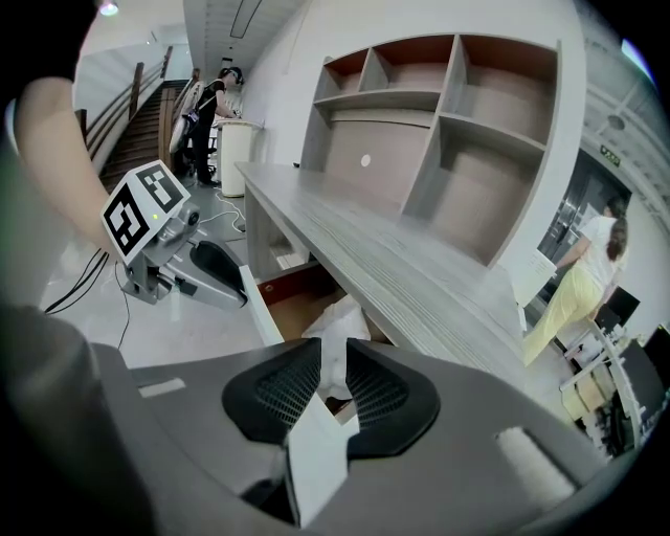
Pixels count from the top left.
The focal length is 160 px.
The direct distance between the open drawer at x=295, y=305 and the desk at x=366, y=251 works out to 5.9in.
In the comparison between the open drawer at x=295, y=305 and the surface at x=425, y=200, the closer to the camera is the open drawer at x=295, y=305.
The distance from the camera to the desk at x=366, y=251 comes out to 6.8in.
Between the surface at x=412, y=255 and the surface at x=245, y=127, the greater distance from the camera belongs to the surface at x=245, y=127.
